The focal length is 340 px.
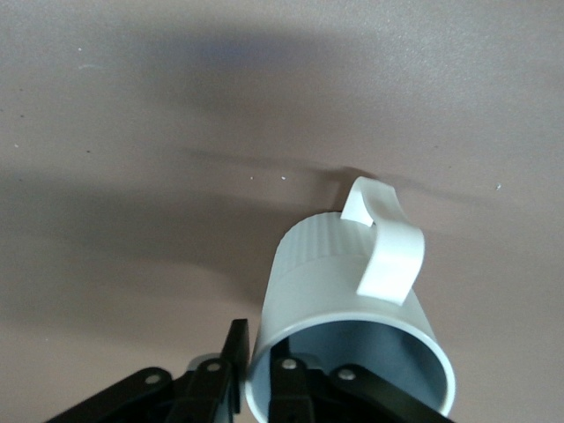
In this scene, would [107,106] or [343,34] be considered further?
[107,106]

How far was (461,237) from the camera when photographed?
205 millimetres

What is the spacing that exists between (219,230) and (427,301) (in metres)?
0.145

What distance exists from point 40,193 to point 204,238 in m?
0.108

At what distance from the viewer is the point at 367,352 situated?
0.607 ft

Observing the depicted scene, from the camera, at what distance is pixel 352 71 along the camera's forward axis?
0.173m

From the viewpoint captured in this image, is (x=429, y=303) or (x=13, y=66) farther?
(x=429, y=303)

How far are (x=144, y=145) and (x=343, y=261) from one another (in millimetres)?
132

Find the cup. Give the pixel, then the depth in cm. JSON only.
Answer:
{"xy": [335, 272], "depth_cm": 14.7}

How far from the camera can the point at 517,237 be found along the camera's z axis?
20.2 cm

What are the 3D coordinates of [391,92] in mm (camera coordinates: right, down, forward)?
(55, -62, 175)

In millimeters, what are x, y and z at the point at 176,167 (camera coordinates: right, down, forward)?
(-64, -27, 202)

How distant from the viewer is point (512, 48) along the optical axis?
0.163 metres

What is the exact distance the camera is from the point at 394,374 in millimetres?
168

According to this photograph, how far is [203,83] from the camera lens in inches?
7.12

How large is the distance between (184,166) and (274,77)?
7.3cm

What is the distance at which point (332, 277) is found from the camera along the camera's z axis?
14.5cm
